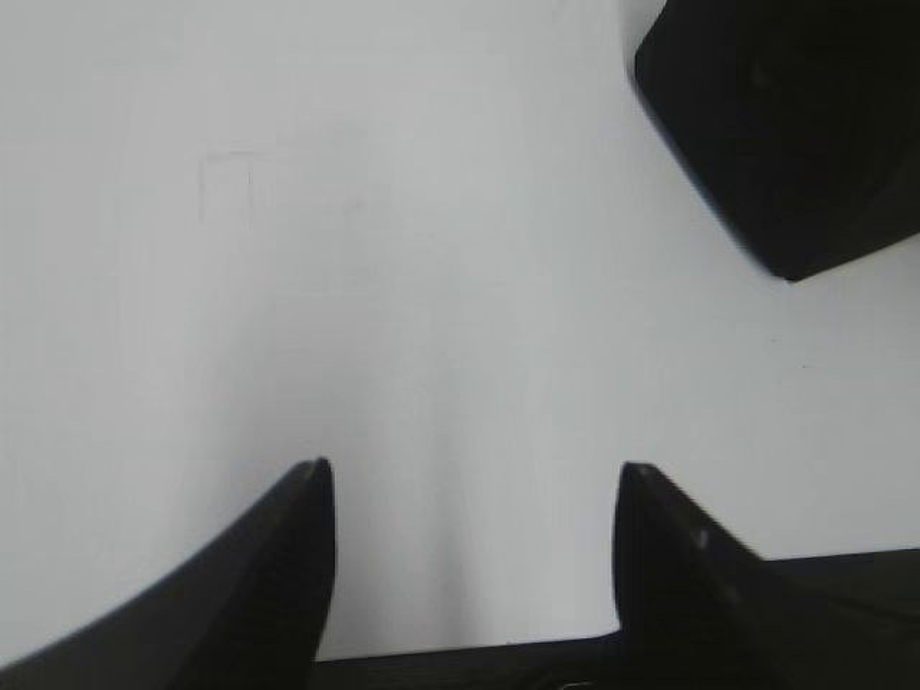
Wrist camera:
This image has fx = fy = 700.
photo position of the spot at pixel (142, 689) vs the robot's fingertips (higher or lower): lower
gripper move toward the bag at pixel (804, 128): right: 0.13 m / up: 0.05 m / forward: 0.19 m
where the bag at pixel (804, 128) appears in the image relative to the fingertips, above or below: above
